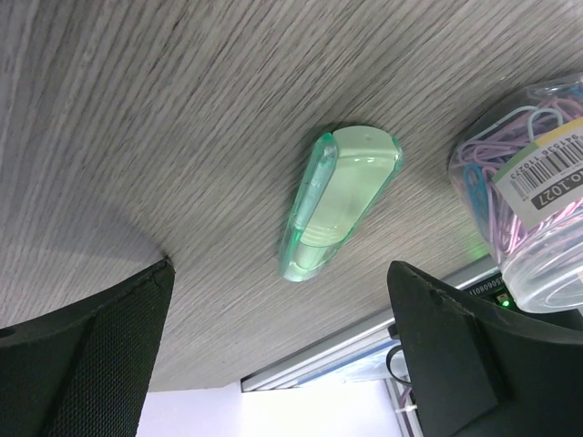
Work out how far point column 322, row 44 is from the camera's viewpoint. Reply in plain English.
It's roughly 8.2cm from the lens.
What distance is there between point column 453, row 315 and point column 35, row 114? Reply in plain English.
I get 11.4cm.
How far is it from point column 322, row 44 over to point column 67, row 15? Reply in plain English.
The distance is about 5.2cm.
Give me the depth of point column 549, row 85. Reply in plain English.
Estimated at 10.4cm.
Depth to point column 453, row 315, please. Reply in plain English.
That's 9.3cm.
